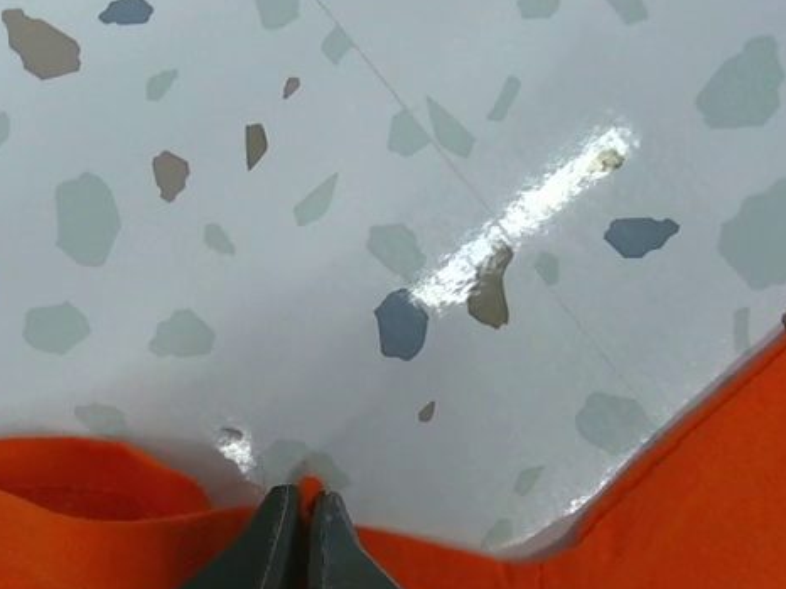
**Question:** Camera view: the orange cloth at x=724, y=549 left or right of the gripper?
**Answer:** right

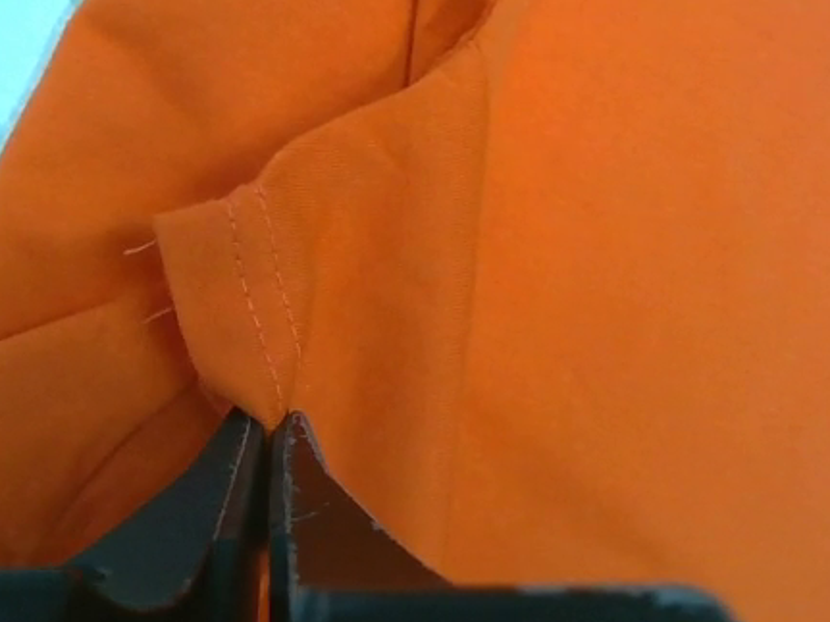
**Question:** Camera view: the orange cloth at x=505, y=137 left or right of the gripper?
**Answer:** right

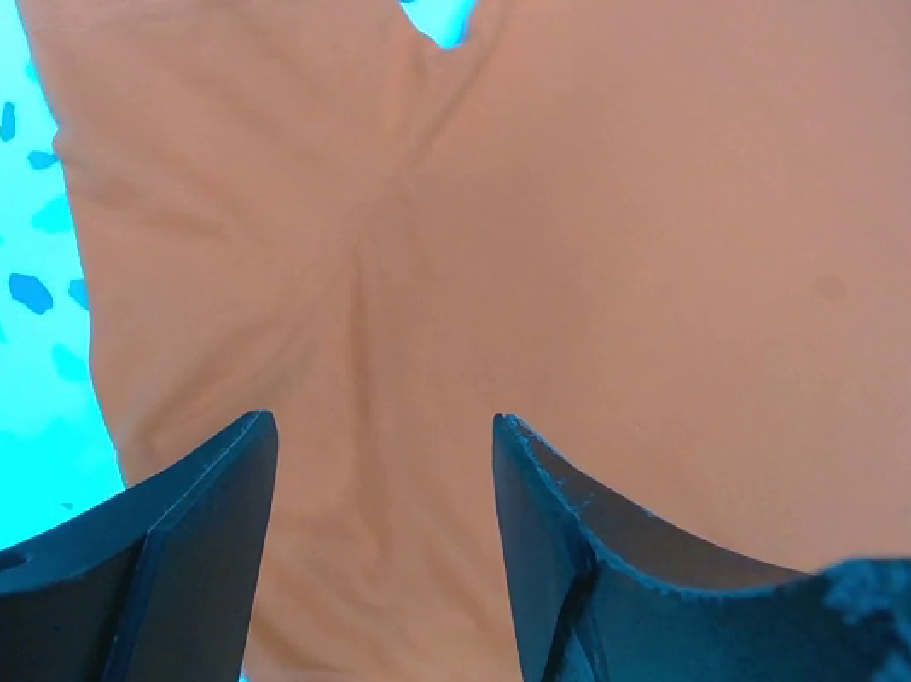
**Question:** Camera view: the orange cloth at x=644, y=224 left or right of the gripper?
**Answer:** right

